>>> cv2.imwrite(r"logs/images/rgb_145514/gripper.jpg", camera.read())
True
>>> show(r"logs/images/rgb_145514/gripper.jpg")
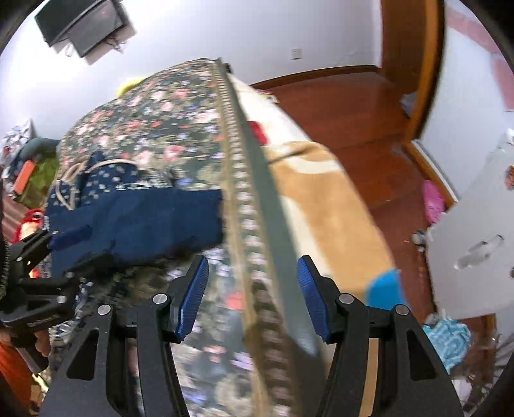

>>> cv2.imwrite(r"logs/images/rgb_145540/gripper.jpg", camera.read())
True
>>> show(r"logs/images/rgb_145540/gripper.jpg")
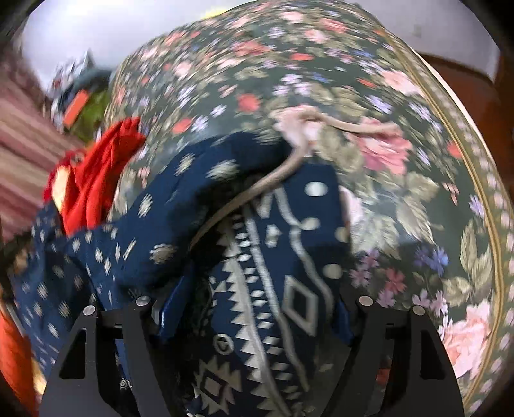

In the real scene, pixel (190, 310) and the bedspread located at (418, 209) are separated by 15 cm, point to point.
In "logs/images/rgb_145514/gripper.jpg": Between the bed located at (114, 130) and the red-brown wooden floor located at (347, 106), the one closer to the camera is the bed.
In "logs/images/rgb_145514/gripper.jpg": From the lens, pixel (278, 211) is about 21 cm away.
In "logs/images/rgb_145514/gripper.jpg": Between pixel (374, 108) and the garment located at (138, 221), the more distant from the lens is pixel (374, 108).
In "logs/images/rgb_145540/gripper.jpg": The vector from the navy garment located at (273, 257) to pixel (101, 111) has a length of 172 cm.
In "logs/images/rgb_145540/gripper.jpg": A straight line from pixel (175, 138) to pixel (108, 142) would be 17 cm long.
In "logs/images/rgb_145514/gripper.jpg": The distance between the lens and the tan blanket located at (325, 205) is 21 cm.
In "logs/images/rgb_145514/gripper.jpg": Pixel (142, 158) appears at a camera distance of 34 cm.
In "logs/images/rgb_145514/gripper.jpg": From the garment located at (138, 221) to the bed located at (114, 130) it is 53 cm.
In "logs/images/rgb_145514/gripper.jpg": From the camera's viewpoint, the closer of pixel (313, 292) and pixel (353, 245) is pixel (313, 292).
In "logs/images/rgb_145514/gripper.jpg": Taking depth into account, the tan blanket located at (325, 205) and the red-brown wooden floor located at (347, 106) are 127 cm apart.
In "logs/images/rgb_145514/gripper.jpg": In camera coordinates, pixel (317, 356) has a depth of 12 cm.
